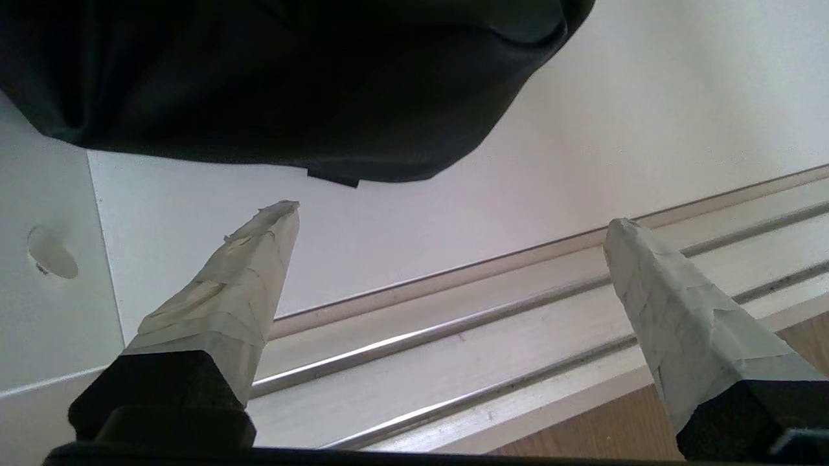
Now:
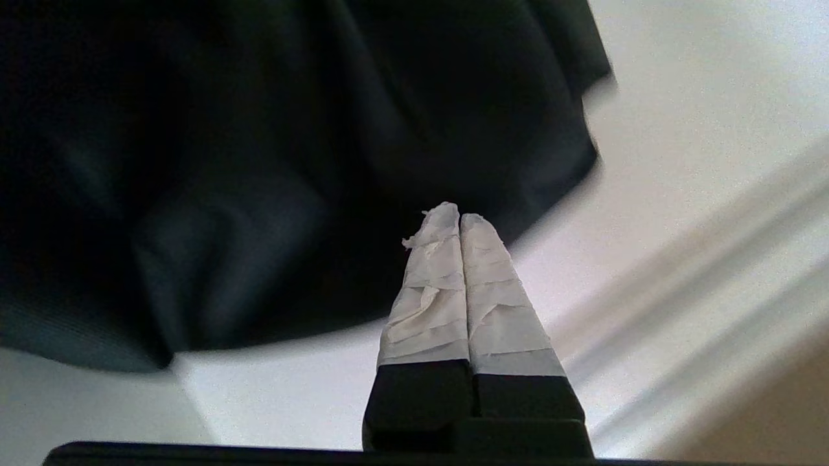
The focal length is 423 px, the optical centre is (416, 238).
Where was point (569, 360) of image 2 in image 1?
[490, 299]
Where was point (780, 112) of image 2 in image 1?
[729, 145]
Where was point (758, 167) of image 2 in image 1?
[700, 184]
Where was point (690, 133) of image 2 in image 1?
[649, 136]
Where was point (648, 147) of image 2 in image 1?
[610, 135]
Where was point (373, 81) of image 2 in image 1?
out of view
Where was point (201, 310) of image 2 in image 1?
[142, 105]
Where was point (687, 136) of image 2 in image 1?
[646, 137]
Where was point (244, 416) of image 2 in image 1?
[151, 254]
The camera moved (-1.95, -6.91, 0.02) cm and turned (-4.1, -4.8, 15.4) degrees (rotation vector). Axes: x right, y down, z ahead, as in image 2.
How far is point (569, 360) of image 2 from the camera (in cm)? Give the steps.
Same point in image 1: (490, 299)
Lens distortion: small
Without the rotation = (490, 299) rotated by (4.1, 4.8, -15.4) degrees = (536, 243)
Disparity in y = 243 − 360 = -117 px
Pixels from centre = 243 − 238 = 5 px
Depth = (focal length × move down − pixels from centre × move ahead) ÷ disparity = (423 × (-6.91) − 5 × 0.02) ÷ (-117) = (-2922.93 − 0.1) ÷ (-117) = -2923.03 ÷ (-117) = 25.0 cm
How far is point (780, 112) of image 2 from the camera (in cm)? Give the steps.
Same point in image 1: (729, 145)
Lens distortion: small
Without the rotation = (729, 145) rotated by (4.1, 4.8, -15.4) degrees = (752, 12)
Disparity in y = 12 − 112 = -100 px
Pixels from centre = 12 − 238 = -226 px
Depth = (focal length × move down − pixels from centre × move ahead) ÷ disparity = (423 × (-6.91) − (-226) × 0.02) ÷ (-100) = (-2922.93 − (-4.52)) ÷ (-100) = -2918.41 ÷ (-100) = 29.2 cm
